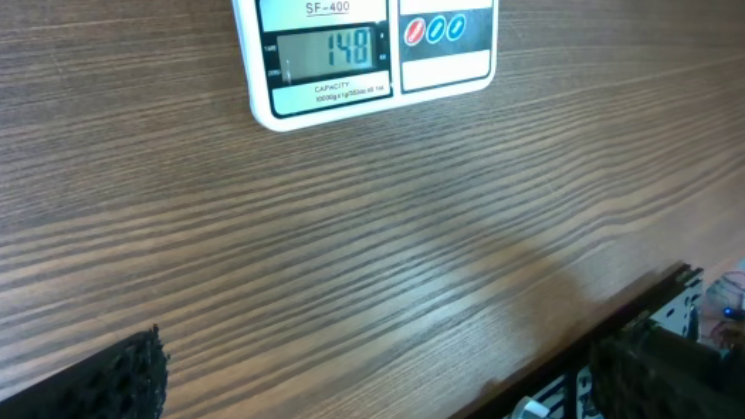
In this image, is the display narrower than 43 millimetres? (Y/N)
Y
